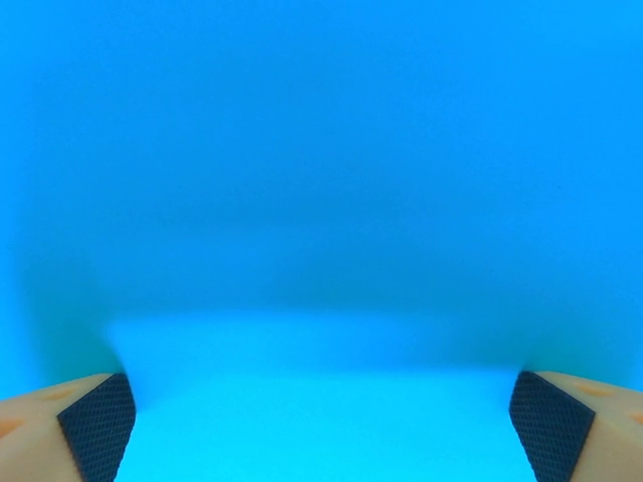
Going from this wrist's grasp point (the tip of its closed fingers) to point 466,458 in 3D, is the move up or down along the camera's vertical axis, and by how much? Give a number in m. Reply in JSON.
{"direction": "down", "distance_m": 0.018}

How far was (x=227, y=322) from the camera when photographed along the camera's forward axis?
0.270 feet

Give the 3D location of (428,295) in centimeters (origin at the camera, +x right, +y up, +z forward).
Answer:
(2.2, -1.1, 7.9)

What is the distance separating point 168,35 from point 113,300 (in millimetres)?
52

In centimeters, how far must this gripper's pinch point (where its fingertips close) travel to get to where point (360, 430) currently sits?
1.3

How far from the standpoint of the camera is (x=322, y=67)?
0.208 feet

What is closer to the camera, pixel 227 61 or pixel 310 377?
pixel 227 61

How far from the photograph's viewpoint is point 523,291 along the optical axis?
0.258 feet

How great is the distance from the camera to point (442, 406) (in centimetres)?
9.0

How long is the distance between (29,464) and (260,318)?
0.144 ft

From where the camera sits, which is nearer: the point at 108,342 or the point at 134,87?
the point at 134,87

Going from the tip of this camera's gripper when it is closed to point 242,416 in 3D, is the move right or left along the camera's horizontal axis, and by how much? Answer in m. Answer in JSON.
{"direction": "left", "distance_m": 0.019}

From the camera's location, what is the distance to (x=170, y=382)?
0.287 ft

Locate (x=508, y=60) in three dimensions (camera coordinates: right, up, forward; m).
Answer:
(0.031, 0.029, 0.063)

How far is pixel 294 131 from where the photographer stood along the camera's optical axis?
0.221ft

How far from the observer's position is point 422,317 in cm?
8.1

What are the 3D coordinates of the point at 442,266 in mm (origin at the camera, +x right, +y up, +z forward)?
(24, -5, 77)

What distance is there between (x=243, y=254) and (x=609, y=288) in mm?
73

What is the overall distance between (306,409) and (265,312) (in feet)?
0.090

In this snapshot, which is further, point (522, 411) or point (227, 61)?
point (522, 411)

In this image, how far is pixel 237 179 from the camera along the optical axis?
0.232ft

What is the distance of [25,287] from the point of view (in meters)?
0.080

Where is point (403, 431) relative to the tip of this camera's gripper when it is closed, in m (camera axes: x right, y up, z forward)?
(0.019, -0.010, 0.001)

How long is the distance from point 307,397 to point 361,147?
0.187 ft
